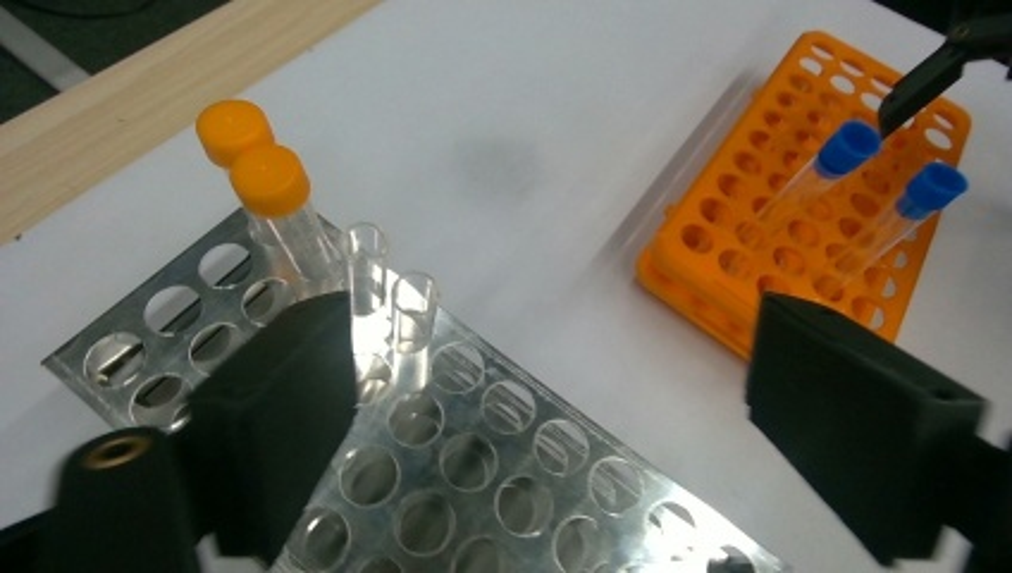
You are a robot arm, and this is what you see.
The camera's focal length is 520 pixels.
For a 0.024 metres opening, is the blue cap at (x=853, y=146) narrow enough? Yep.
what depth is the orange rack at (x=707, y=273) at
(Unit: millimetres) The range from the camera to the orange rack at (x=707, y=273) is 253 millimetres.
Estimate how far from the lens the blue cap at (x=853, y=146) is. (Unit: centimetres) From the viewpoint of this photo, the blue cap at (x=853, y=146) is 19 centimetres away.
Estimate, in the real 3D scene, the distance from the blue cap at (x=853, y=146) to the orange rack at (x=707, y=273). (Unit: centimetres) From the blue cap at (x=853, y=146) to the orange rack at (x=707, y=273) it is 8 centimetres.
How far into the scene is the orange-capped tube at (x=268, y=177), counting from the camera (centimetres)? The distance between the lens and the orange-capped tube at (x=268, y=177) is 15 centimetres.
